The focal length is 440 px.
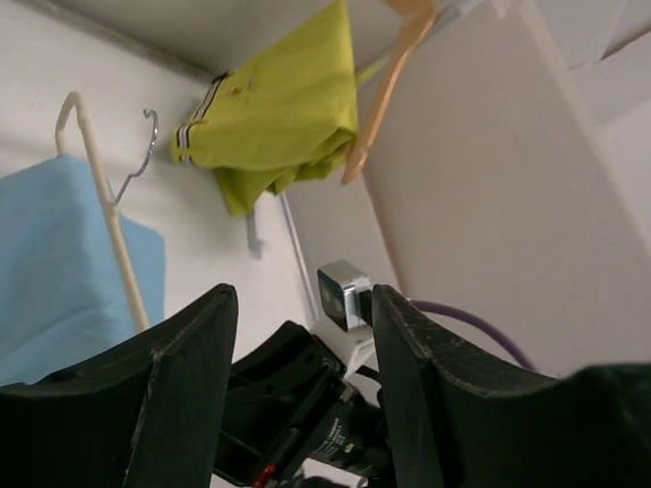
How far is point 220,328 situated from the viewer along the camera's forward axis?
0.122 meters

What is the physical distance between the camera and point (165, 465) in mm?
80

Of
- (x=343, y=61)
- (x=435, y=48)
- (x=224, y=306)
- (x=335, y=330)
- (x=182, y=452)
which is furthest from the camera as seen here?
(x=435, y=48)

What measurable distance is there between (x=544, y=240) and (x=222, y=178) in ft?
1.858

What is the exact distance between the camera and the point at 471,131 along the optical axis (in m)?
0.852

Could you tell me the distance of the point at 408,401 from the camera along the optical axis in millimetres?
87

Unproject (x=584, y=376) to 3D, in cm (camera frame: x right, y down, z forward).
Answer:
(2.1, 1.1, 3.5)

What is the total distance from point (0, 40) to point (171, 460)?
0.680 m

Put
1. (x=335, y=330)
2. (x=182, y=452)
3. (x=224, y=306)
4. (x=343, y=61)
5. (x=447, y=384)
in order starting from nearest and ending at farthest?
(x=447, y=384), (x=182, y=452), (x=224, y=306), (x=335, y=330), (x=343, y=61)

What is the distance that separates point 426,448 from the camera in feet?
0.240

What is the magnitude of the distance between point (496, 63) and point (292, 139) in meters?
0.484

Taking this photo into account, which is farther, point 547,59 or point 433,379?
point 547,59

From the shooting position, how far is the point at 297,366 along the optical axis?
299mm

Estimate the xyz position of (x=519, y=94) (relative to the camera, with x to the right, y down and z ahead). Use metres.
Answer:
(0.357, -0.275, 0.814)

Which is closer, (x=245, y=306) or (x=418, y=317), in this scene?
(x=418, y=317)

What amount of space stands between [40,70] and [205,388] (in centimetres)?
65.3

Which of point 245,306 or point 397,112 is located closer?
point 245,306

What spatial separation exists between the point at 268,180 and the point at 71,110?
29.0 centimetres

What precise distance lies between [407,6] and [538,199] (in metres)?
0.391

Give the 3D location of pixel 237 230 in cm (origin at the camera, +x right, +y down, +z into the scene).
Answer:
(-15.4, -2.4, 77.4)

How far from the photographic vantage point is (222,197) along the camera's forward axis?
777 millimetres

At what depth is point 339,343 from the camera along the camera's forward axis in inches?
12.46

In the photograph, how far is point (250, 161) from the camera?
649mm
